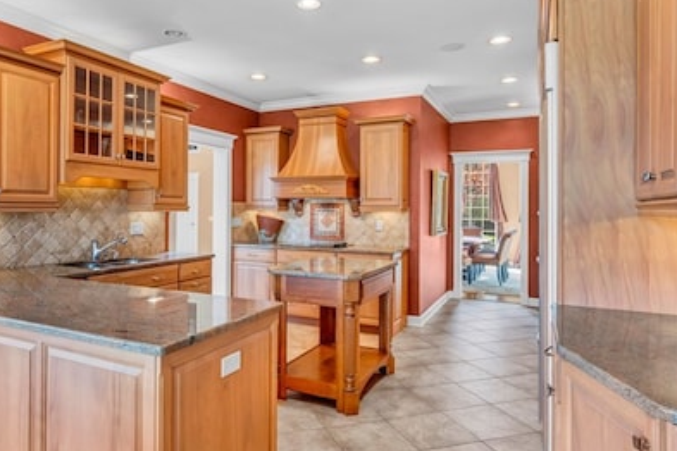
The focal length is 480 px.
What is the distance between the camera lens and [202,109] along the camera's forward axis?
5.25 meters

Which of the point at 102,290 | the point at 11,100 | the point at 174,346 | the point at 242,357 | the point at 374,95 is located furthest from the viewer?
the point at 374,95

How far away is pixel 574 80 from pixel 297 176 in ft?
12.5

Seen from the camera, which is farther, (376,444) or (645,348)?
(376,444)

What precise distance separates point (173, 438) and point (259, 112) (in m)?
5.31

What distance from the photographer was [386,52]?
431 centimetres

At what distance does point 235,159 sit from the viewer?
19.4ft

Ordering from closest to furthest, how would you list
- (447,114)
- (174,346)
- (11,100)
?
(174,346) → (11,100) → (447,114)

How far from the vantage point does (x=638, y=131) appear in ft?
6.43

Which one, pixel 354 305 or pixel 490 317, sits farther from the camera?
pixel 490 317

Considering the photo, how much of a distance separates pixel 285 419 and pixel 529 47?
11.7ft

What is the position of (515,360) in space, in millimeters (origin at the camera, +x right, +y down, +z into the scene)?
(1540, 1188, 4464)

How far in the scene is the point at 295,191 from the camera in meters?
5.71

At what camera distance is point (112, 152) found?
3.46 meters

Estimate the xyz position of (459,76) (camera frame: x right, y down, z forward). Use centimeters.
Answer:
(123, -155, 514)

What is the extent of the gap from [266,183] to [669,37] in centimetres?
473

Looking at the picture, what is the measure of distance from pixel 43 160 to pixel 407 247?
3779 mm

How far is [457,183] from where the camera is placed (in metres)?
7.18

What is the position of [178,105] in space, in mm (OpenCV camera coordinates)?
(-1461, -1086, 4241)

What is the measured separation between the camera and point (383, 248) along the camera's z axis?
5628 mm

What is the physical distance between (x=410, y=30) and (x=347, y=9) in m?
0.64

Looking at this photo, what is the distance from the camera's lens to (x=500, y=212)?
10.1 metres

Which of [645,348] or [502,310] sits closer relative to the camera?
[645,348]
